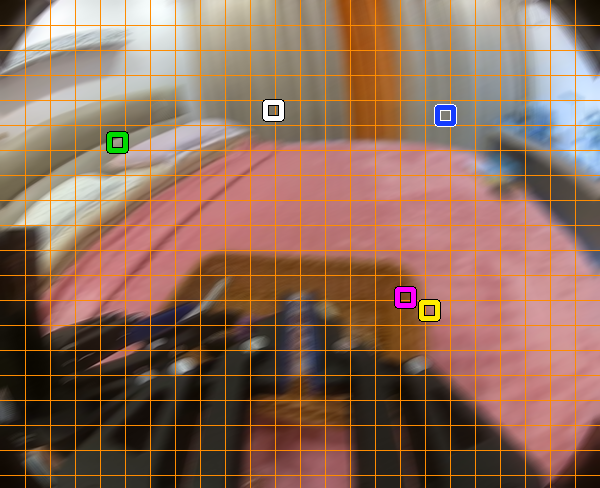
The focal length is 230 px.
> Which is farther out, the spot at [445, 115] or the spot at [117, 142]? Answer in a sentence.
Of the spot at [445, 115] and the spot at [117, 142], the camera is farther from the spot at [445, 115].
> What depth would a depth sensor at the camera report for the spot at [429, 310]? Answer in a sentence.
The spot at [429, 310] lies at roughly 262 mm from the camera.
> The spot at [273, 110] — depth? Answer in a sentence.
From where the picture was taken, the spot at [273, 110] is about 1731 mm away.
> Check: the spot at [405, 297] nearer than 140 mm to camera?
no
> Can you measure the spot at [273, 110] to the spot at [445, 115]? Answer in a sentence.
The segment joining the spot at [273, 110] and the spot at [445, 115] has a length of 1449 mm.
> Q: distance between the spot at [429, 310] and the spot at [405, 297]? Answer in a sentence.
distance from the spot at [429, 310] to the spot at [405, 297] is roughly 70 mm
